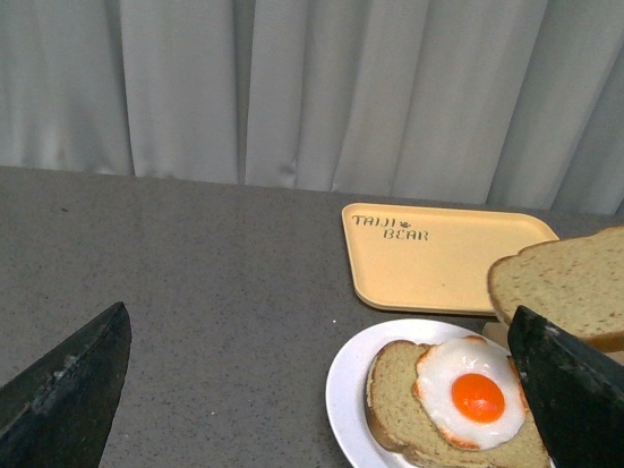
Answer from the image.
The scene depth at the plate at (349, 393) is 39.3 cm.
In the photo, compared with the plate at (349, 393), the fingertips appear higher.
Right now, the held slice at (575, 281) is 32.3 cm from the gripper tips.
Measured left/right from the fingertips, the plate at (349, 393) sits 5.5 cm right.
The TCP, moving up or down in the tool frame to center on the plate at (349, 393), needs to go 24.8 cm down.
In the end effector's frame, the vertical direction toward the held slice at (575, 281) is down.
